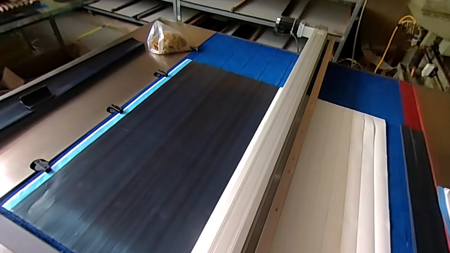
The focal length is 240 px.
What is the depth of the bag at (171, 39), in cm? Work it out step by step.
Endpoints: (147, 47), (190, 47)
Actual size ≈ 22.6 cm
Size in the image = 190 − 147 = 43 px
Distance = focal length × actual size / size in the image = 240 × 22.6 / 43 = 126.1 cm
